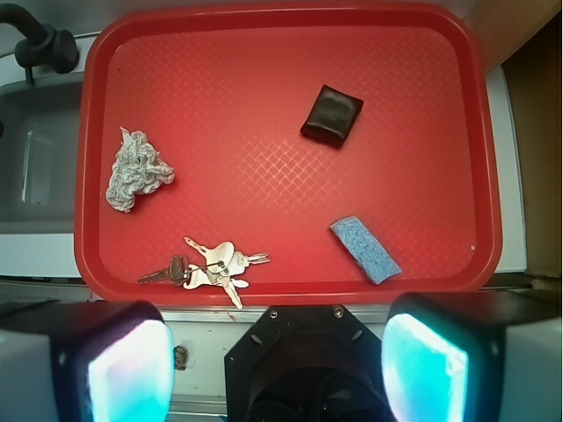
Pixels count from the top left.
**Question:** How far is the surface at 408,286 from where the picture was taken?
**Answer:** 27.4 centimeters

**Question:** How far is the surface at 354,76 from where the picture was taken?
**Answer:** 30.1 centimeters

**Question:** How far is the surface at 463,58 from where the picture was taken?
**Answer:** 29.6 centimeters

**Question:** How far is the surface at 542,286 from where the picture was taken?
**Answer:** 27.2 centimeters

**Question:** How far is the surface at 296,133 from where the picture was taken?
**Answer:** 29.7 centimeters

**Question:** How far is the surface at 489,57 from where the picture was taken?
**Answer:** 28.3 centimeters

